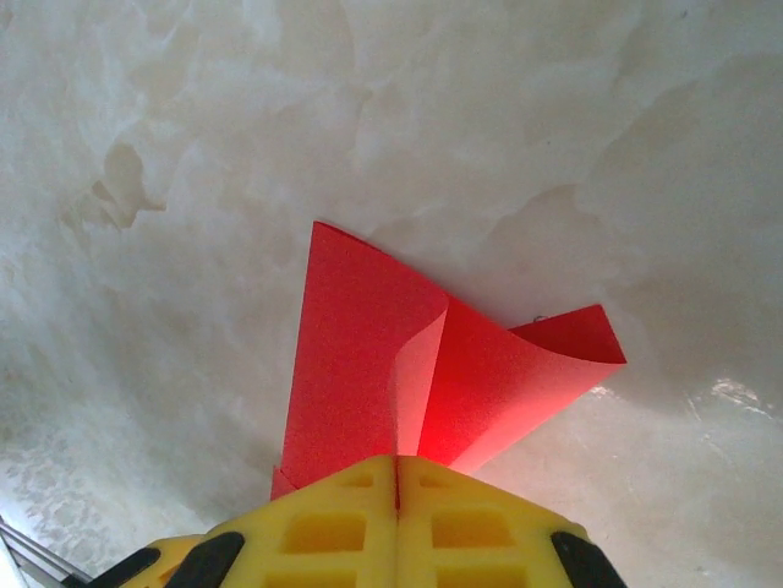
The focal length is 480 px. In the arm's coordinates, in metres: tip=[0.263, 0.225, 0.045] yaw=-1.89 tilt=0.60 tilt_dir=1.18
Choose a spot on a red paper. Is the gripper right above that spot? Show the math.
Red paper: pixel (404, 373)
Spot straight below the gripper: (467, 400)
Error right in the image: about -0.018 m
Error up in the image: about 0.001 m
Image right, in the arm's axes = (cos(yaw), sin(yaw)) = (cos(-1.89), sin(-1.89)) = (-0.314, -0.949)
Image up, in the arm's axes = (-sin(yaw), cos(yaw)) = (0.949, -0.314)
Move = error right * image right + error up * image up = -0.018 * (-0.314, -0.949) + 0.001 * (0.949, -0.314) = (0.007, 0.017) m
New position = tip + move = (0.263, 0.225) + (0.007, 0.017) = (0.270, 0.242) m
Distance to move = sqrt(0.007^2 + 0.017^2) = 0.018 m
Lined up (within 0.02 m)? 0.018 < 0.02, so yes
